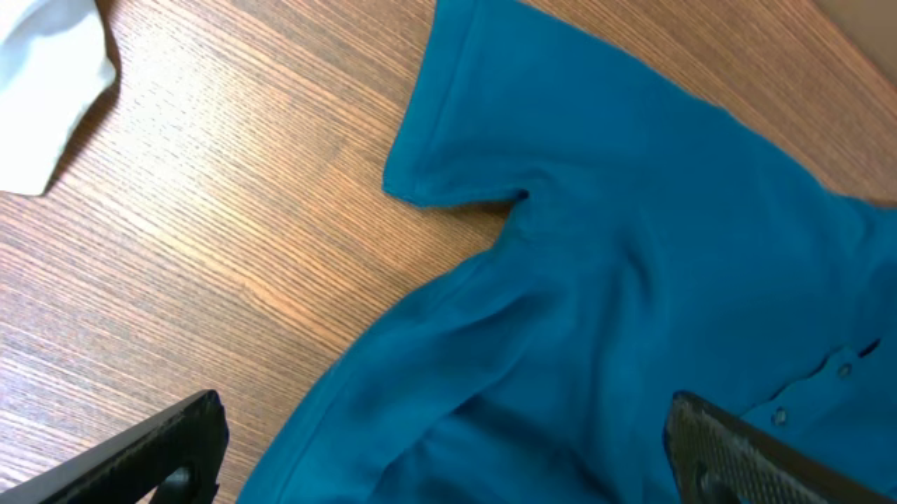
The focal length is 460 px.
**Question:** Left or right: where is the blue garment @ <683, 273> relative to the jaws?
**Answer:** right

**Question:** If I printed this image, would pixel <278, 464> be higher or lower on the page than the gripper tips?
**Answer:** lower

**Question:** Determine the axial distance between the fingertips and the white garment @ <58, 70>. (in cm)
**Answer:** 14.4 cm

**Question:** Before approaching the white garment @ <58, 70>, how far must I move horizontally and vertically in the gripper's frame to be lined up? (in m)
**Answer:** left 0.173 m, up 0.057 m

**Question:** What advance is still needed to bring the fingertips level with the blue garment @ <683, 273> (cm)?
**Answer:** 17.3 cm

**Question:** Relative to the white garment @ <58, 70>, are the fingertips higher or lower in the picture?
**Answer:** lower

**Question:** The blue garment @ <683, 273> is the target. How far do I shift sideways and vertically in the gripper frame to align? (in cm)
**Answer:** right 14.3 cm, down 6.1 cm

